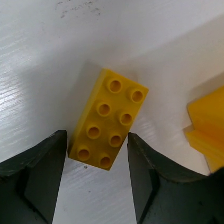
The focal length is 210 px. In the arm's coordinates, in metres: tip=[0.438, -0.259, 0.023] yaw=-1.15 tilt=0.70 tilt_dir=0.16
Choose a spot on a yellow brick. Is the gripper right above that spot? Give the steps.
Yellow brick: pixel (108, 119)
Going straight down, the gripper lands at: (95, 136)
Offset right in the picture: about 0.006 m
Offset up in the picture: about 0.016 m
Picture right, in the arm's axes = (cos(yaw), sin(yaw)) = (cos(-1.15), sin(-1.15)) = (0.408, -0.913)
Picture up, in the arm's axes = (-sin(yaw), cos(yaw)) = (0.913, 0.408)
Move = offset right * picture right + offset up * picture up = 0.006 * (0.408, -0.913) + 0.016 * (0.913, 0.408) = (0.017, 0.001) m
New position = tip + move = (0.438, -0.259) + (0.017, 0.001) = (0.455, -0.258) m
Distance to move = sqrt(0.017^2 + 0.001^2) = 0.017 m
Lined up (within 0.02 m)? 0.017 < 0.02, so yes
